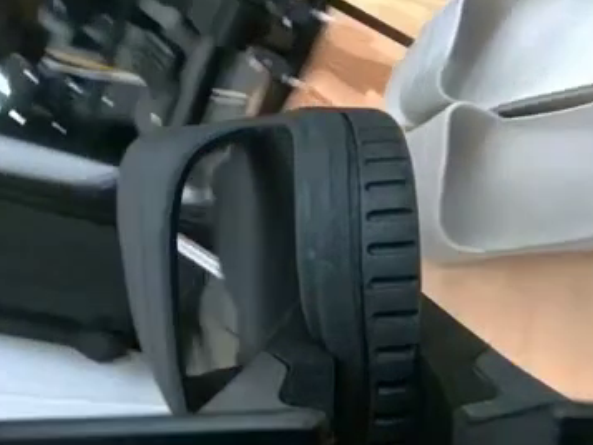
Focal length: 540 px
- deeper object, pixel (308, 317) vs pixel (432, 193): pixel (432, 193)
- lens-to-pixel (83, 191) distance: 856 millimetres
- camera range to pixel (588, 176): 290 millimetres
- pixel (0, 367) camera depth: 3139 millimetres
